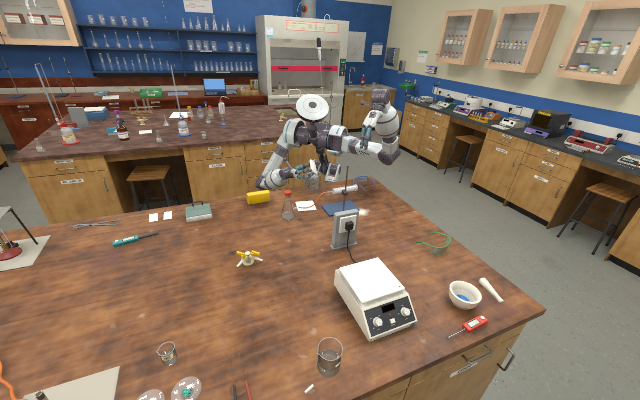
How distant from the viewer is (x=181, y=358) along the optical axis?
90.2 cm

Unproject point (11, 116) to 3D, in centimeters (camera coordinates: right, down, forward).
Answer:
(-421.3, -114.0, 393.0)

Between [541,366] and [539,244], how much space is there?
156.9 cm

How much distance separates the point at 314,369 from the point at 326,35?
17.430 ft

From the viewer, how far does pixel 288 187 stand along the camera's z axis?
127.67 inches

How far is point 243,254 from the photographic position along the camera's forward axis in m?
1.23

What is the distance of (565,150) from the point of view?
9.676 feet

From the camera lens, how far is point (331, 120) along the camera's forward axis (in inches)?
228.54

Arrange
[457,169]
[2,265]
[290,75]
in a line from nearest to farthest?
[2,265] → [457,169] → [290,75]

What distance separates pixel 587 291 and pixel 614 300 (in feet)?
0.59

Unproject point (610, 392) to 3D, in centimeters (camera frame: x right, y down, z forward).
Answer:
(176.0, 116.6, 174.3)

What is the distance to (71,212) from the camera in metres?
2.50

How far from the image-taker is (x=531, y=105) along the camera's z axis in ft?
12.35

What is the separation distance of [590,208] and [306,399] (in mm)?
4076

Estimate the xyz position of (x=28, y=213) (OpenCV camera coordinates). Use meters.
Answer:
(-3.142, 0.146, 3.101)

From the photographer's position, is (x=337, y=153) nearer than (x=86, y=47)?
Yes

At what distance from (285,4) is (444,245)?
5369mm

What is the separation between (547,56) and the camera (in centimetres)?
351.3

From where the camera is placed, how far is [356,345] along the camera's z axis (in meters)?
0.97

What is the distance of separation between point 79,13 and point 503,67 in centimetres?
596.6

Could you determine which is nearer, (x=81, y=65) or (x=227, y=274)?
(x=227, y=274)

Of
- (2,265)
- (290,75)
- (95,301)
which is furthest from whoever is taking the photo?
(290,75)

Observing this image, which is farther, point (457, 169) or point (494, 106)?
point (457, 169)
